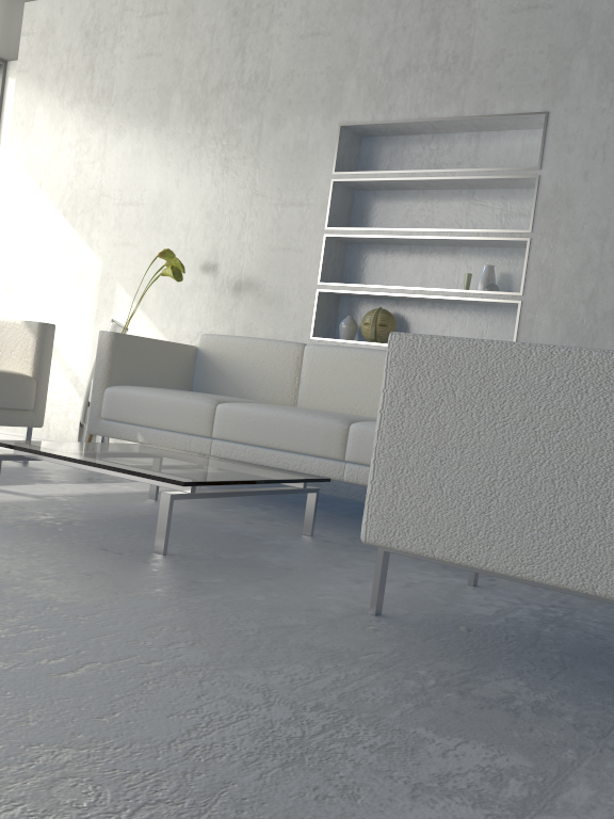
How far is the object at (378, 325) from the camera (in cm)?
424.6
